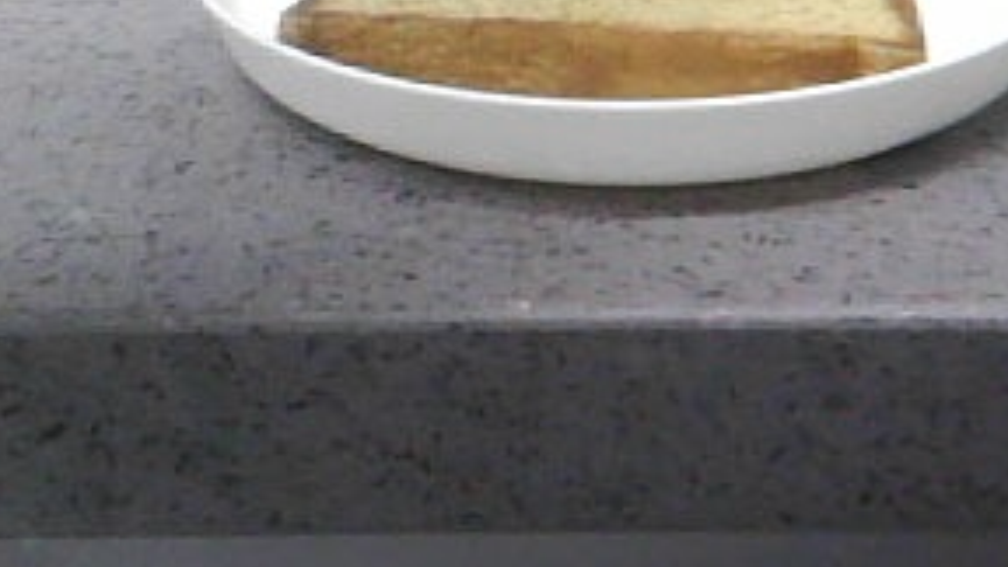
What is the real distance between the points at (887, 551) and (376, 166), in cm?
11.2
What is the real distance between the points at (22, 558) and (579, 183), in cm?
11.8
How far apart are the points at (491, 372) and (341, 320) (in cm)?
2.4
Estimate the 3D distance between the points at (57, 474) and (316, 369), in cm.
4.6
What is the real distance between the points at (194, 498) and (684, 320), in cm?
8.3
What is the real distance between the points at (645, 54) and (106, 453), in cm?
11.0
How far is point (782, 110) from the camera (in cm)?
27.9
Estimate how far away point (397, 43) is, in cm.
30.7
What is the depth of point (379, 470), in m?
0.268
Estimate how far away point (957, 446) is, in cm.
26.7
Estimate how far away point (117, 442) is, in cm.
26.7
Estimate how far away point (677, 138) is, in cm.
27.8
